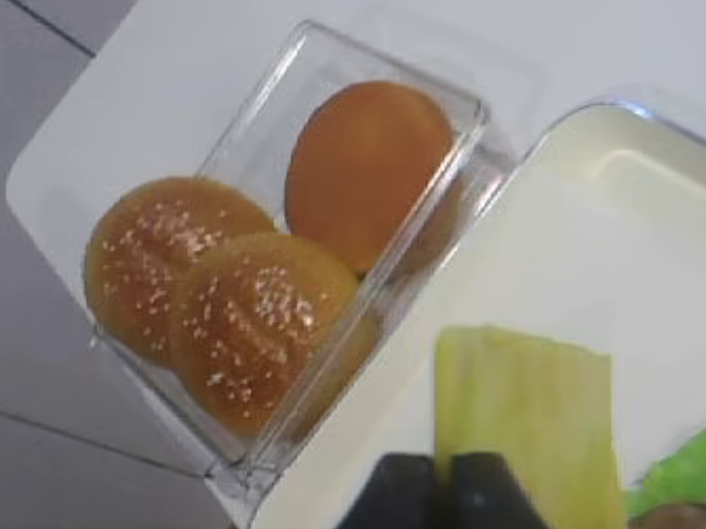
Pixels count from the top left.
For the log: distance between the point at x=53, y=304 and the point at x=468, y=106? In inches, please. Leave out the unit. 35.1
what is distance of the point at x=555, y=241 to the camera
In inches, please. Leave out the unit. 17.0
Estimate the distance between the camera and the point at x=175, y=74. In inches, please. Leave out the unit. 25.9
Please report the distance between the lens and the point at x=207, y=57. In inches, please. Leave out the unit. 25.4
